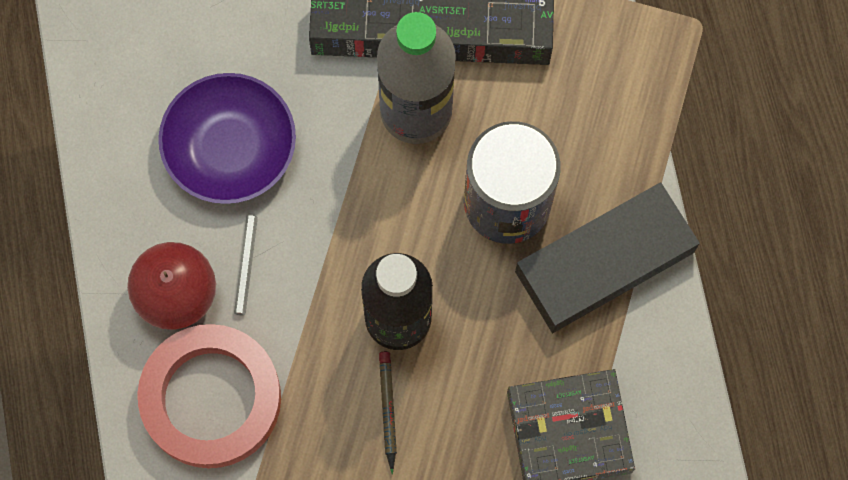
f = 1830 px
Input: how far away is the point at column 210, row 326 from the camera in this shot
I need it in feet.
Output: 4.9
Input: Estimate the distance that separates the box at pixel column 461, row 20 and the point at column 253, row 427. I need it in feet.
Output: 1.3
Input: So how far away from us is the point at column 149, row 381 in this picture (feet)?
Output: 4.9
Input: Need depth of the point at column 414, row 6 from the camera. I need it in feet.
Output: 5.1
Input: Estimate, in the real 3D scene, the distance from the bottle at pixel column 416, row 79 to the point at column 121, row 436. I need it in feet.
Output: 1.2
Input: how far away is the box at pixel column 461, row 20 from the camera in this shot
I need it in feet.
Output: 5.1
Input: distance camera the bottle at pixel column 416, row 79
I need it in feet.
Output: 4.7
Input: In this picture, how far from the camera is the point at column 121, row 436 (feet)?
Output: 4.9
